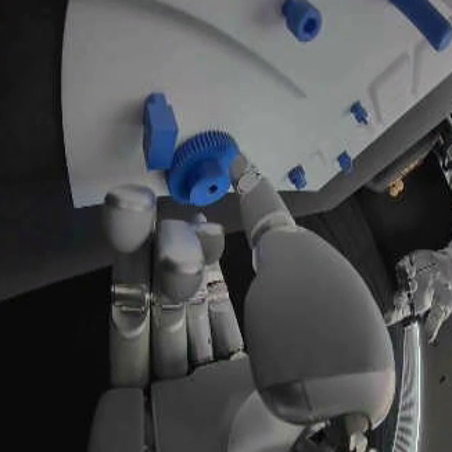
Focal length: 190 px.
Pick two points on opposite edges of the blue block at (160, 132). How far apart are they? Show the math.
True size ≈ 3.1 cm
Edges: (160, 93), (160, 171)
Size in the image = 171 - 93 = 78 px
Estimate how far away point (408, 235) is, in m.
1.99
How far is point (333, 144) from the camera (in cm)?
21.2
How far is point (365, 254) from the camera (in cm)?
163.2
